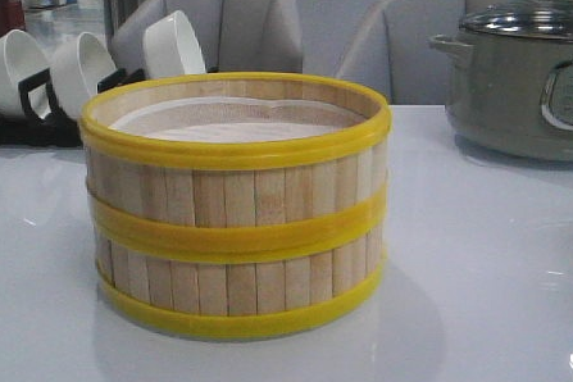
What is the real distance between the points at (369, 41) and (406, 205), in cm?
54.9
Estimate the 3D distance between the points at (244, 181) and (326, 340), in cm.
12.0
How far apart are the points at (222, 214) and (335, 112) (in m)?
0.194
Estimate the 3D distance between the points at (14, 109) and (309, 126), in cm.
42.3
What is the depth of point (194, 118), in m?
0.546
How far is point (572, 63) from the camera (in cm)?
62.9
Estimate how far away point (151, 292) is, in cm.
40.3
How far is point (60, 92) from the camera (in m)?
0.738
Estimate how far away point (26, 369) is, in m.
0.381
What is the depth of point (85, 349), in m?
0.399
